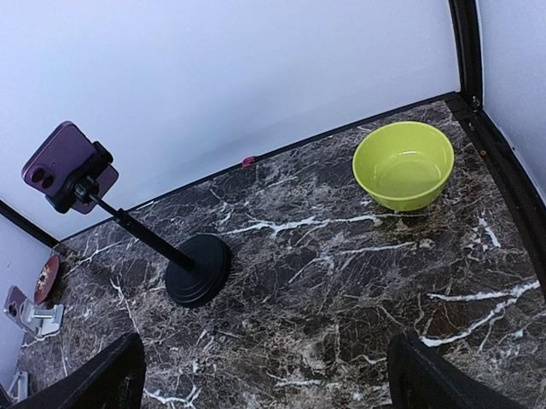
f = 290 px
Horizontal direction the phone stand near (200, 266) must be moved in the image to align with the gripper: right.
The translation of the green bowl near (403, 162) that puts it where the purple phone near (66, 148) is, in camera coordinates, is 0.352 meters left, 0.002 meters up and 0.094 meters back.
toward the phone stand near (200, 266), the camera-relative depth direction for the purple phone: farther
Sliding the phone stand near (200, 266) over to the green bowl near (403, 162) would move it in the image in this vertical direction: up.
